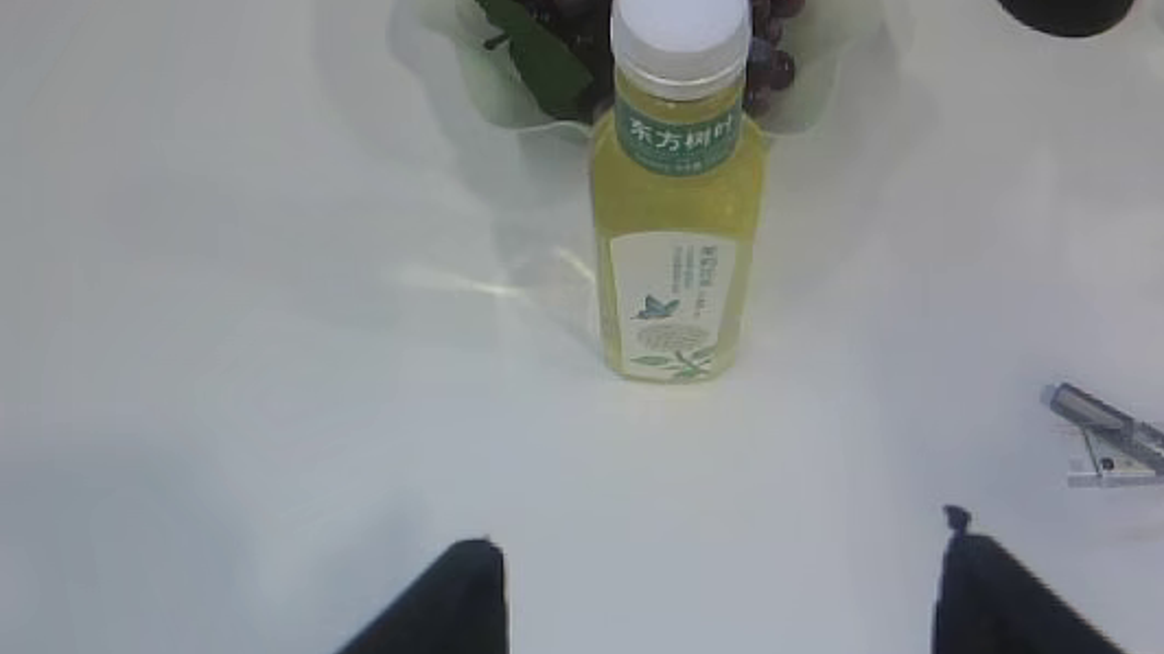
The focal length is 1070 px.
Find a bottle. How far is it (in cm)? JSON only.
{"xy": [679, 149], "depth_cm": 33.4}
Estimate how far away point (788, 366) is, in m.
0.48
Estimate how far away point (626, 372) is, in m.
0.47
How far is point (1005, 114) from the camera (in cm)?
55.3
